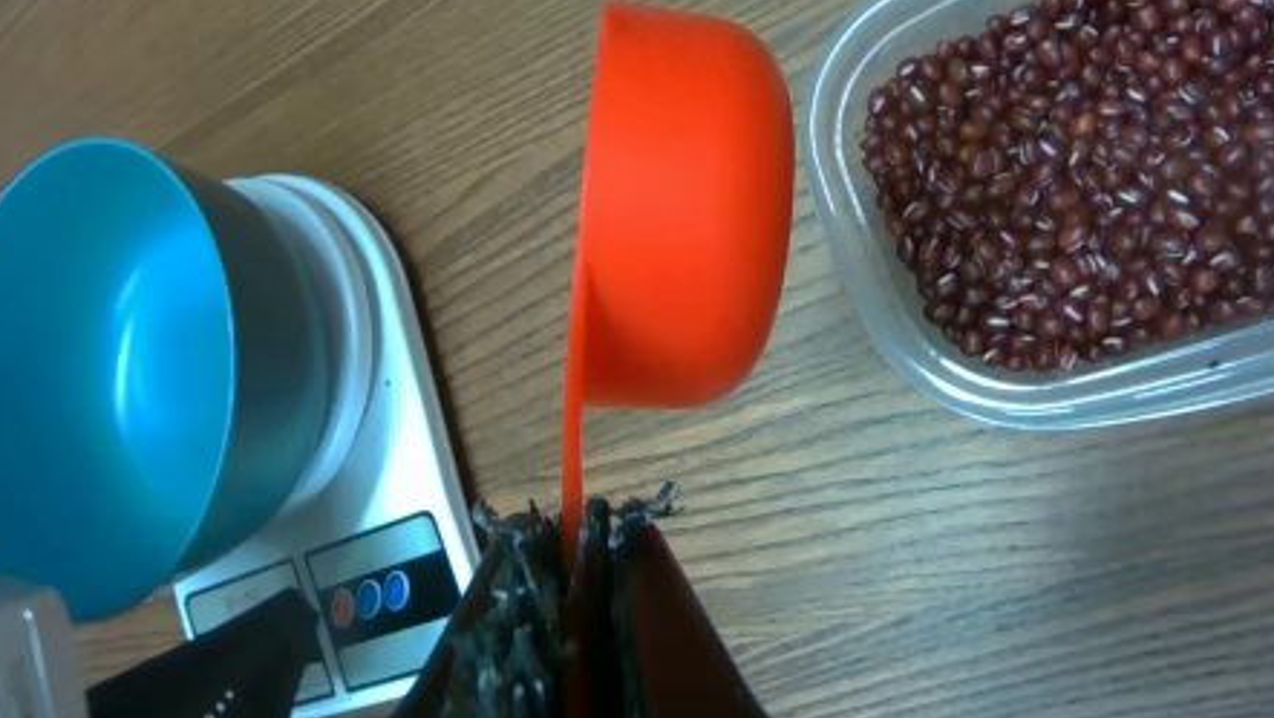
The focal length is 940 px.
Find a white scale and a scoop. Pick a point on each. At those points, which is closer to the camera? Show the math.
White scale: at (367, 540), depth: about 35.6 cm
Scoop: at (687, 174), depth: about 9.8 cm
Depths: 9.8 < 35.6
Answer: scoop
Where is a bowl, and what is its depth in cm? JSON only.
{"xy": [136, 361], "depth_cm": 39.7}
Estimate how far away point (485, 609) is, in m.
0.071
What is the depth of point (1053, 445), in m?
0.271
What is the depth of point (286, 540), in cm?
37.2
